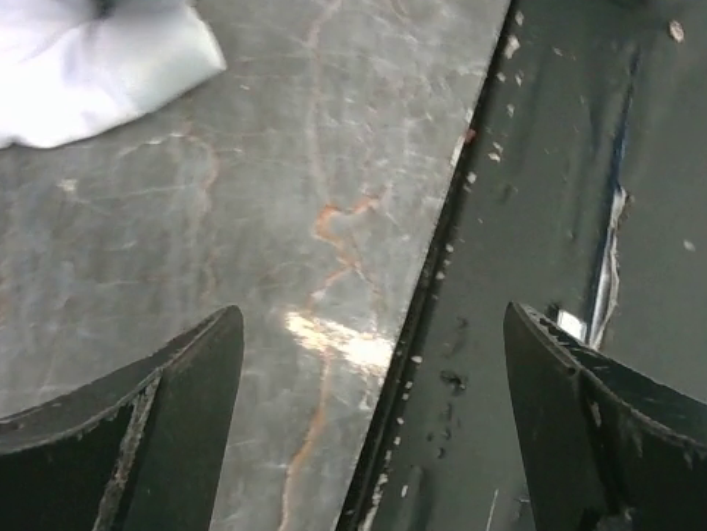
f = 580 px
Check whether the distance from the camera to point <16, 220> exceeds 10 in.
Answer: No
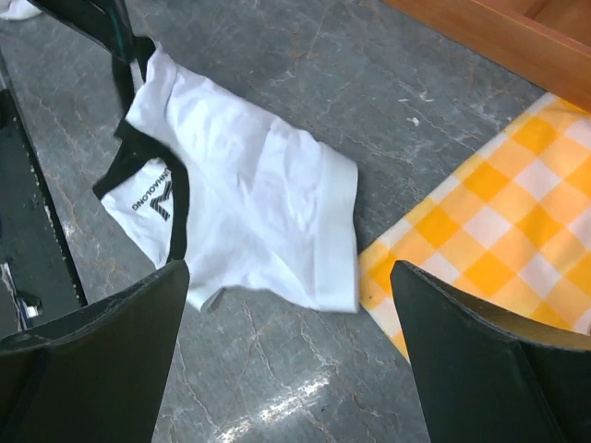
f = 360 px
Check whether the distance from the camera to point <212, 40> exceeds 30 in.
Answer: No
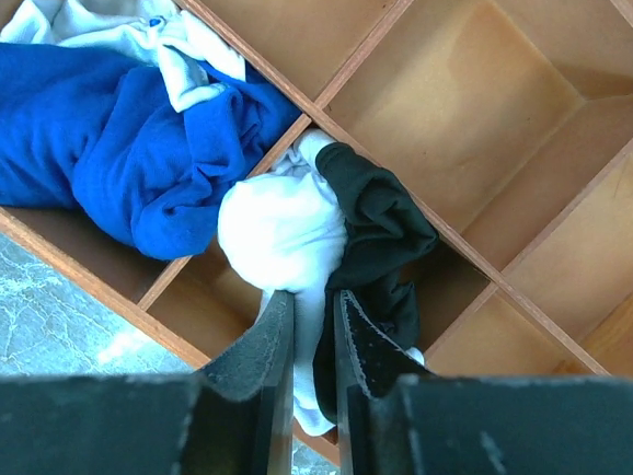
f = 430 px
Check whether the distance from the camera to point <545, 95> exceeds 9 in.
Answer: No
